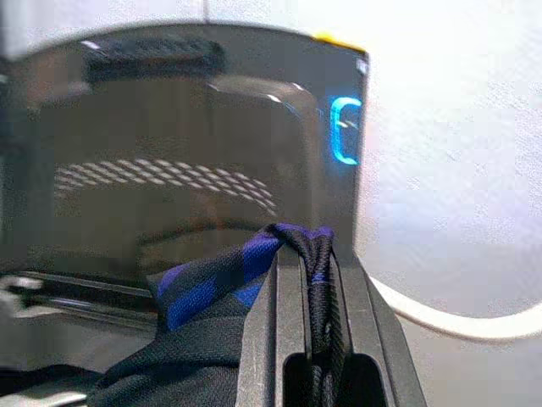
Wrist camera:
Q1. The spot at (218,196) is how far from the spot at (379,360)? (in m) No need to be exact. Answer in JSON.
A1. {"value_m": 0.31}

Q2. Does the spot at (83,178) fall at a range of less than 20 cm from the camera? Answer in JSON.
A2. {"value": false}

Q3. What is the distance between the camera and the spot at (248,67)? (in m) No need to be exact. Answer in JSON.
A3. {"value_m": 0.33}

